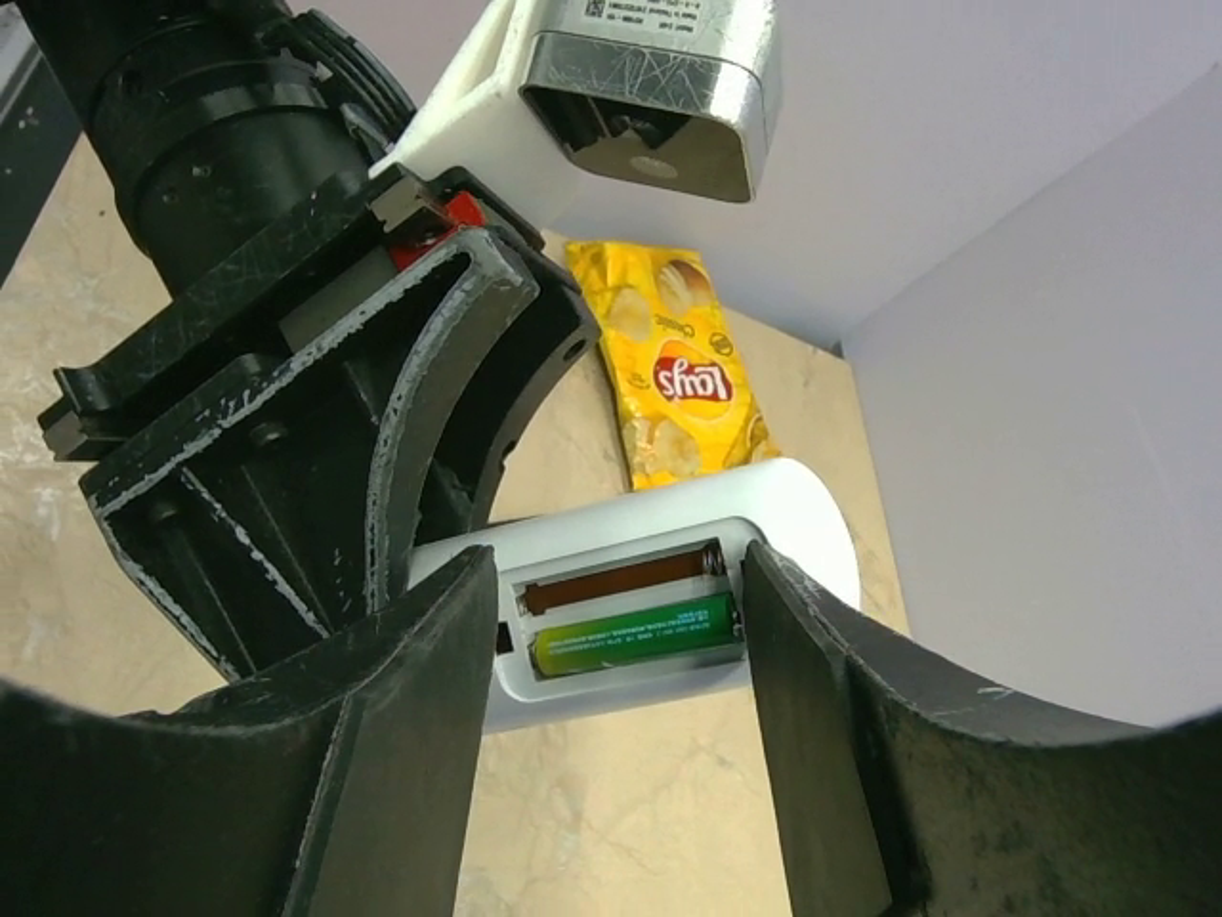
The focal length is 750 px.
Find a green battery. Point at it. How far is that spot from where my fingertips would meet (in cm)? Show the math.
Where the fingertips would meet: at (619, 560), depth ≈ 14.9 cm
Green battery: at (694, 625), depth ≈ 14.6 cm
Ahead = object depth - fingertip depth = 14.6 - 14.9 = -0.3 cm
Right of the fingertips ≈ 1.5 cm
Down from the fingertips ≈ 1.2 cm
Straight-line distance = √(ahead² + right² + down²) = √((-0.3)² + 1.5² + 1.2²) = 1.9 cm
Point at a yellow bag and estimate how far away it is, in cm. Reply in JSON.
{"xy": [690, 415], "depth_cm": 61.3}
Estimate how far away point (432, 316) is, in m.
0.13
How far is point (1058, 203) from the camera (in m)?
0.67
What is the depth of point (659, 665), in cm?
14.9
